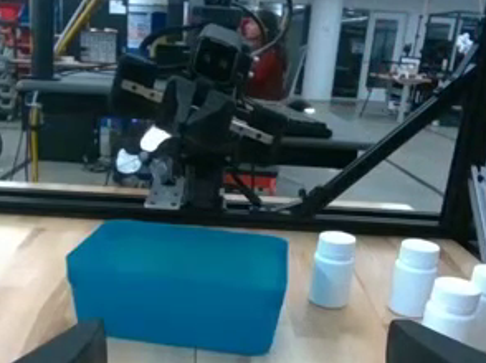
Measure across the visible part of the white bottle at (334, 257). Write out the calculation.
Physical span ≈ 8.2 cm
Edges: (328, 307), (338, 231)
Span in the image = √((338 - 328)² + (307 - 231)²) = 77 px
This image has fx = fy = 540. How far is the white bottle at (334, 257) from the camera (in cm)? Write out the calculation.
Distance from the camera = focal length × physical span / span in the image = 540 × 8.2 / 77 = 57.5 cm
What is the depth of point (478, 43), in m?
0.730
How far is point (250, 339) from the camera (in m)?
0.462
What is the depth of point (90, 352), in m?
0.092
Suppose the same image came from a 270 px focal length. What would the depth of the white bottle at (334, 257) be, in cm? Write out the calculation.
Distance from the camera = focal length × physical span / span in the image = 270 × 8.2 / 77 = 28.8 cm
